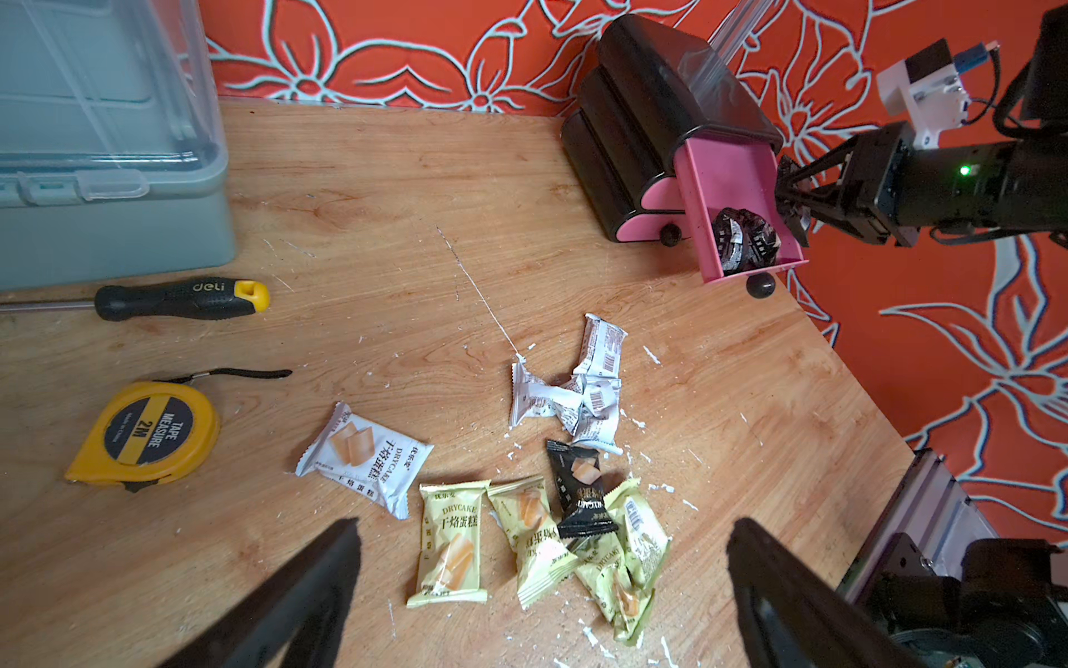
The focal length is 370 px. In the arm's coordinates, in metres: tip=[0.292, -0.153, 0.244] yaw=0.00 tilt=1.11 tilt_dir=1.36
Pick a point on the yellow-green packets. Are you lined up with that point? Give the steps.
Yellow-green packets: at (450, 543)
Going straight down, the gripper lands at: (423, 572)
Offset right in the picture ≈ 0.015 m
Offset up in the picture ≈ 0.017 m
Picture right, in the arm's axes = (cos(yaw), sin(yaw)) = (cos(0.00), sin(0.00)) = (1.000, 0.000)
Picture up, in the arm's axes = (-sin(yaw), cos(yaw)) = (0.000, 1.000)
Move = offset right · picture right + offset up · picture up = 0.015 · (1.000, 0.000) + 0.017 · (0.000, 1.000) = (0.015, 0.017) m
New position = tip + move = (0.292, -0.153) + (0.015, 0.017) = (0.307, -0.136) m
Length of the move = √(0.015² + 0.017²) = 0.023 m
Lined up (within 0.02 m)? 0.023 ≥ 0.02, so no
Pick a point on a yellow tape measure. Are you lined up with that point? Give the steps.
Yellow tape measure: at (144, 433)
Going straight down, the gripper lands at: (423, 572)
Offset right in the picture ≈ -0.183 m
Offset up in the picture ≈ 0.066 m
Picture right, in the arm's axes = (cos(yaw), sin(yaw)) = (cos(0.00), sin(0.00)) = (1.000, 0.000)
Picture up, in the arm's axes = (-sin(yaw), cos(yaw)) = (0.000, 1.000)
Move = offset right · picture right + offset up · picture up = -0.183 · (1.000, 0.000) + 0.066 · (0.000, 1.000) = (-0.183, 0.066) m
New position = tip + move = (0.292, -0.153) + (-0.183, 0.066) = (0.109, -0.087) m
Length of the move = √((-0.183)² + 0.066²) = 0.195 m
Lined up (within 0.02 m)? 0.195 ≥ 0.02, so no
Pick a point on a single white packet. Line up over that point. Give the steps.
Single white packet: at (364, 456)
Going straight down, the gripper lands at: (423, 572)
Offset right in the picture ≈ -0.055 m
Offset up in the picture ≈ 0.067 m
Picture right, in the arm's axes = (cos(yaw), sin(yaw)) = (cos(0.00), sin(0.00)) = (1.000, 0.000)
Picture up, in the arm's axes = (-sin(yaw), cos(yaw)) = (0.000, 1.000)
Move = offset right · picture right + offset up · picture up = -0.055 · (1.000, 0.000) + 0.067 · (0.000, 1.000) = (-0.055, 0.067) m
New position = tip + move = (0.292, -0.153) + (-0.055, 0.067) = (0.237, -0.086) m
Length of the move = √((-0.055)² + 0.067²) = 0.087 m
Already lined up (within 0.02 m)? 0.087 ≥ 0.02, so no
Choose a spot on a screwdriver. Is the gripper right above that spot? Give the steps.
Screwdriver: at (178, 298)
Going straight down, the gripper lands at: (423, 572)
Offset right in the picture ≈ -0.203 m
Offset up in the picture ≈ 0.157 m
Picture right, in the arm's axes = (cos(yaw), sin(yaw)) = (cos(0.00), sin(0.00)) = (1.000, 0.000)
Picture up, in the arm's axes = (-sin(yaw), cos(yaw)) = (0.000, 1.000)
Move = offset right · picture right + offset up · picture up = -0.203 · (1.000, 0.000) + 0.157 · (0.000, 1.000) = (-0.203, 0.157) m
New position = tip + move = (0.292, -0.153) + (-0.203, 0.157) = (0.089, 0.004) m
Length of the move = √((-0.203)² + 0.157²) = 0.257 m
Lined up (within 0.02 m)? 0.257 ≥ 0.02, so no
